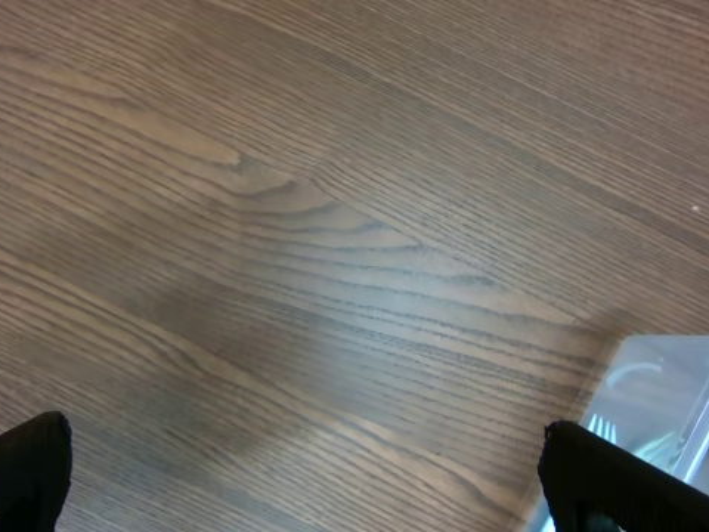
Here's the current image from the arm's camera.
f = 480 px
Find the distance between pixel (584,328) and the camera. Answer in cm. 33.7 cm.
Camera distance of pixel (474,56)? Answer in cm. 33.9 cm.
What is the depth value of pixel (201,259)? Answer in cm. 29.9 cm.
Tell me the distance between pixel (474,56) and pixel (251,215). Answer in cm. 18.9 cm.
